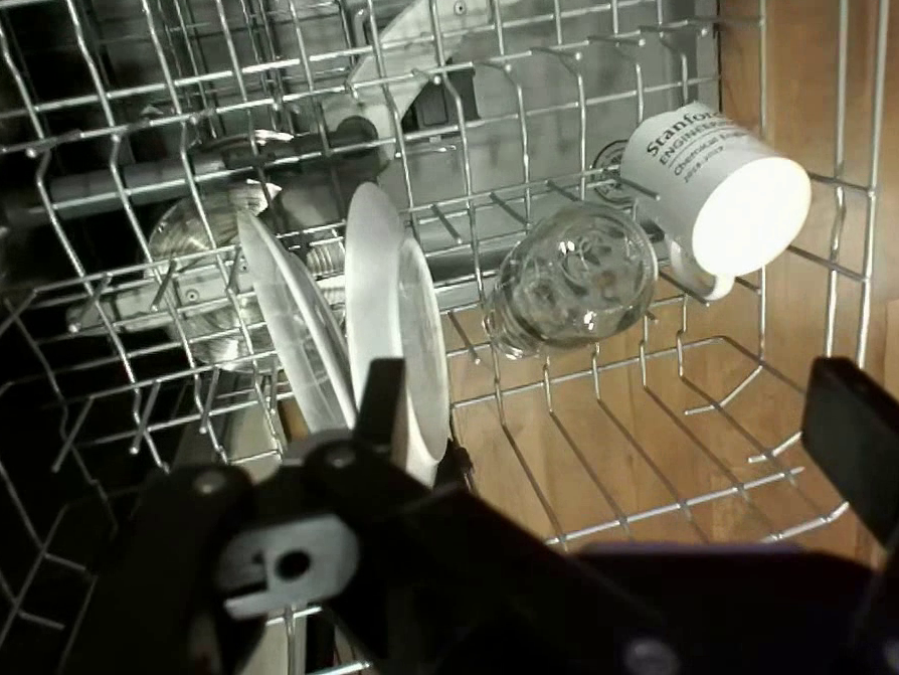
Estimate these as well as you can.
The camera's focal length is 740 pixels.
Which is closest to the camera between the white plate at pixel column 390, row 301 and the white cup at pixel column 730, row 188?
the white plate
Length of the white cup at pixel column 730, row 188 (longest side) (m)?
0.118 m
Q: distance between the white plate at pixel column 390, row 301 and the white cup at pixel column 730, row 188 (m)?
0.210 m
